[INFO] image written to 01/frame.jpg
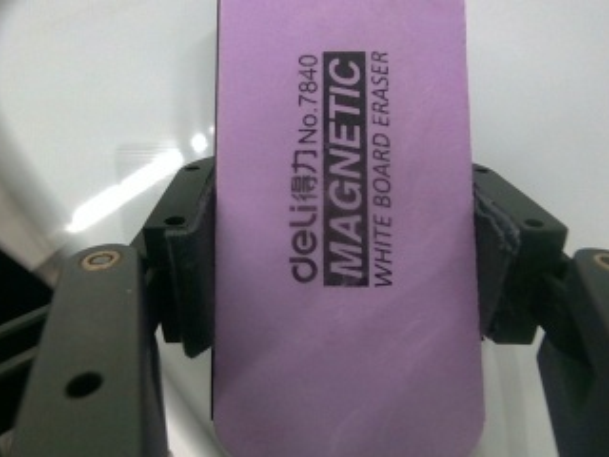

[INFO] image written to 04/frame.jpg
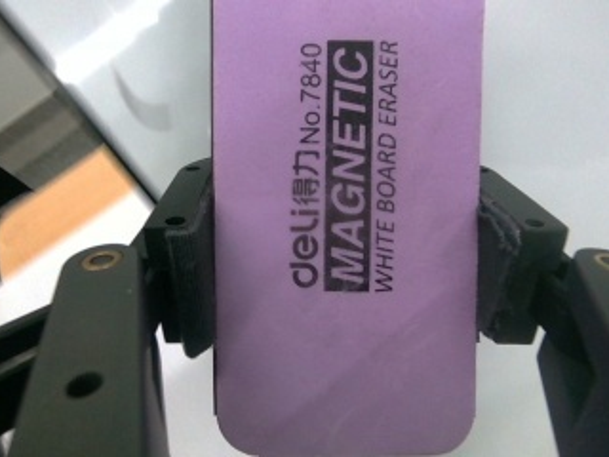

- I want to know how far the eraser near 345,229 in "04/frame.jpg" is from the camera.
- 3.6 in
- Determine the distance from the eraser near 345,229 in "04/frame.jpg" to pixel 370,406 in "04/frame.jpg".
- 1.6 in
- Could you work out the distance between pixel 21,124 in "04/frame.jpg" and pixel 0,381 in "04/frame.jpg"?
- 65.5 in
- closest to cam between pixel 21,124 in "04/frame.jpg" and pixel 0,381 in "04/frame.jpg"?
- Pixel 0,381 in "04/frame.jpg"
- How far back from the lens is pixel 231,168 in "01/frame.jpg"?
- 3.7 in
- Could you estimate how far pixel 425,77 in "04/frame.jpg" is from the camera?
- 3.6 in
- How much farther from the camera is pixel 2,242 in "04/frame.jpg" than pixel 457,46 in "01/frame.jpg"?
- 11.5 in
